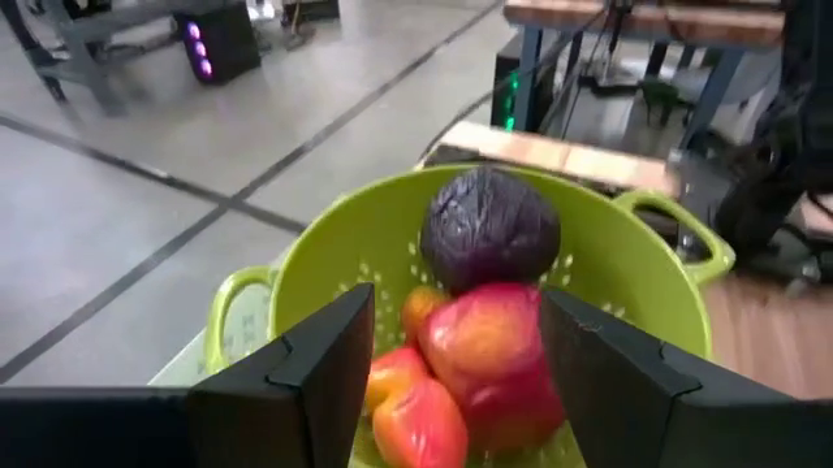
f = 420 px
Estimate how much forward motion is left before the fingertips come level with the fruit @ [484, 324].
27 millimeters
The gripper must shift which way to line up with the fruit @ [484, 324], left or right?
Right
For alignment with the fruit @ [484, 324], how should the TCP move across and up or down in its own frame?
Right: 12 millimeters; down: 21 millimeters
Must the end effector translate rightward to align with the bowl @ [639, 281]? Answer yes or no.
Yes
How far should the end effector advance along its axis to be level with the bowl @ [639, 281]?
59 millimeters
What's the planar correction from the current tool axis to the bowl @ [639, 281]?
Right: 80 millimeters; down: 20 millimeters
